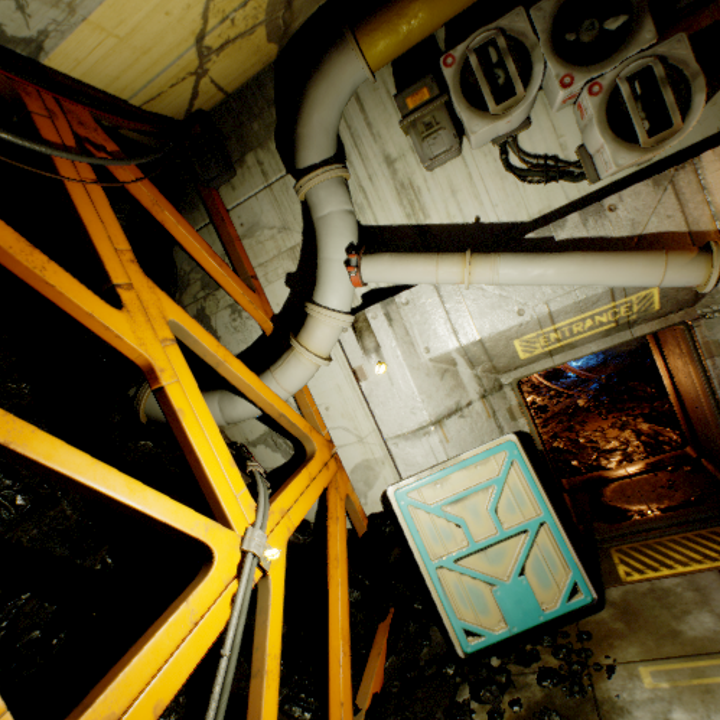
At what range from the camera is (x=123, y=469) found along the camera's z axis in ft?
17.2

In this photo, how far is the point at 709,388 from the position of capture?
545 cm

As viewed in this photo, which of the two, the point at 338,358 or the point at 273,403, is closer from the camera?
the point at 273,403

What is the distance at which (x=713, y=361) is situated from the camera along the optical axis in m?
5.28

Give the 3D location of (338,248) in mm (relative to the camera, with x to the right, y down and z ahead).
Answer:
(-257, -1223, 5156)

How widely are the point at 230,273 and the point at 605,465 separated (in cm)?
656

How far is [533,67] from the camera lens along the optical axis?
174 inches

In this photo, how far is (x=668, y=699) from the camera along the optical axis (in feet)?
12.9

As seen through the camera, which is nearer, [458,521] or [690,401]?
[458,521]

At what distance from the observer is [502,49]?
4409mm

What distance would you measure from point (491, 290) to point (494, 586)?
3239mm

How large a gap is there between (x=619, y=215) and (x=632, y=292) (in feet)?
2.61

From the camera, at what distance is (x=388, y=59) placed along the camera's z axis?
4.88m

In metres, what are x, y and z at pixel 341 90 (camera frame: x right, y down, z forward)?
(-0.21, -2.81, 4.92)

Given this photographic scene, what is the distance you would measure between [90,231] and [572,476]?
303 inches

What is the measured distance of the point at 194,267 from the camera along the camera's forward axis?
6.42 meters

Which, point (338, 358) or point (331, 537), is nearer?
point (331, 537)

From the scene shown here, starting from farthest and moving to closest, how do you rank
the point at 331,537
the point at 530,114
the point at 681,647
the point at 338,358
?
the point at 338,358
the point at 331,537
the point at 530,114
the point at 681,647

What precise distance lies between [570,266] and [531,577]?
3.33m

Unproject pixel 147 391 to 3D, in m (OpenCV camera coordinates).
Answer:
(-2.68, 0.40, 5.65)

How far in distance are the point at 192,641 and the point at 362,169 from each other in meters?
5.05

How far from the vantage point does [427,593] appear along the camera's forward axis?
612 centimetres

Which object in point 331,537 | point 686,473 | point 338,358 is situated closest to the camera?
point 331,537
